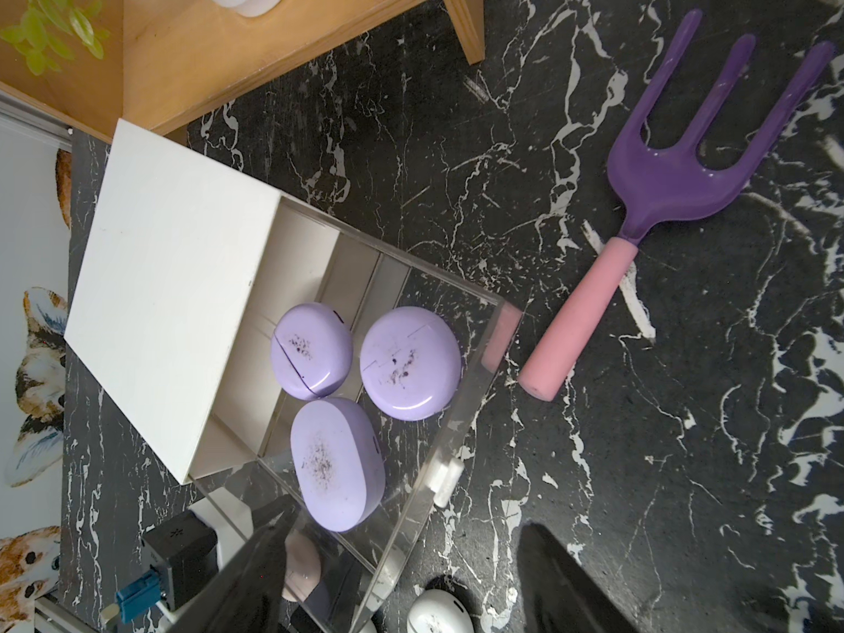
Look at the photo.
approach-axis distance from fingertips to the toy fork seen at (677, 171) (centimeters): 16.9
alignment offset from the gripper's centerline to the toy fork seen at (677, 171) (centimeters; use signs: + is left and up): (-15.9, 7.1)
